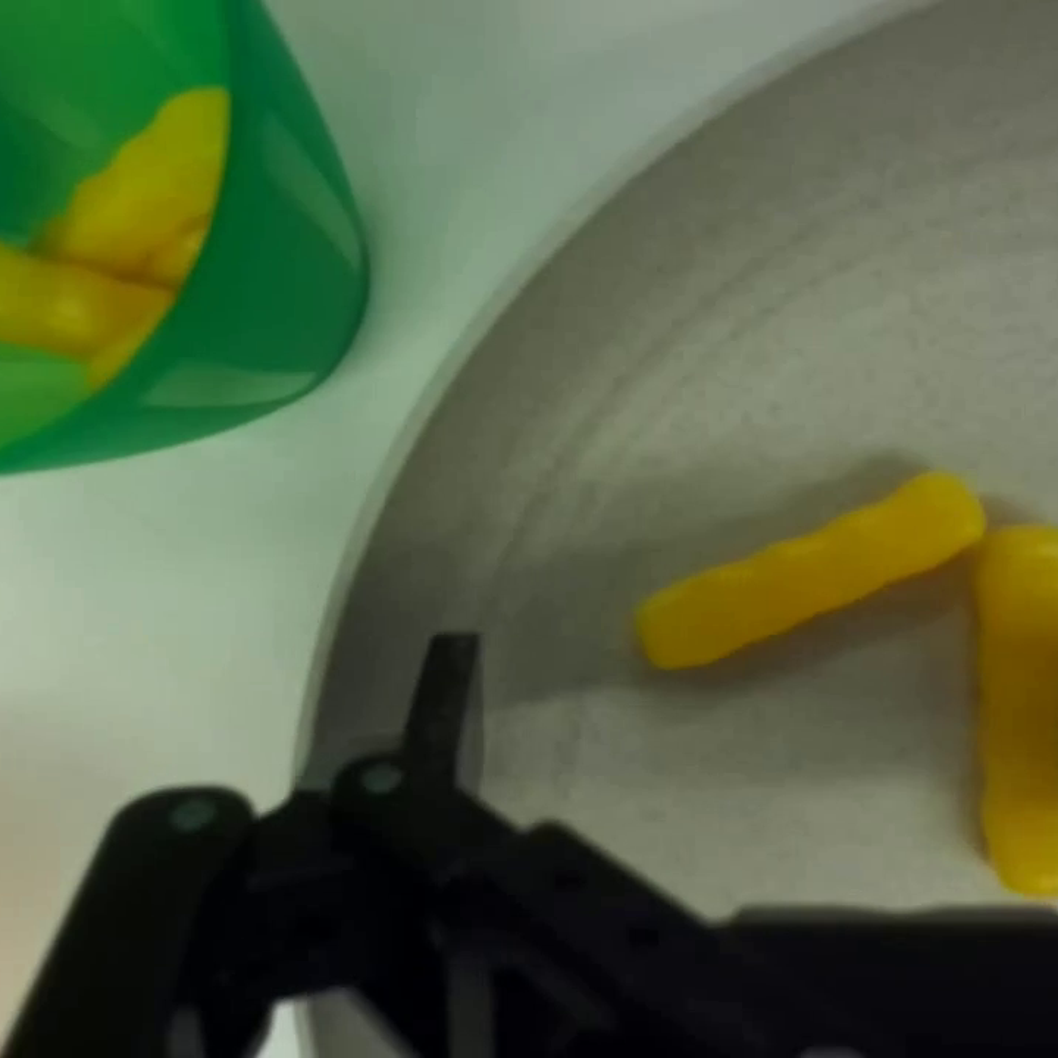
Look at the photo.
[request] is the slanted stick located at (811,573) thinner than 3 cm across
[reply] Yes
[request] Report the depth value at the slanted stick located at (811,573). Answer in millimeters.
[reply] 162
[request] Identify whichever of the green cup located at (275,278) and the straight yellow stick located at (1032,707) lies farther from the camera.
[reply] straight yellow stick
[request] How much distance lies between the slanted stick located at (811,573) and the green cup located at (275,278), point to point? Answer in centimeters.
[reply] 9
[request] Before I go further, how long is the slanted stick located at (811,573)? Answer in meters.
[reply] 0.06
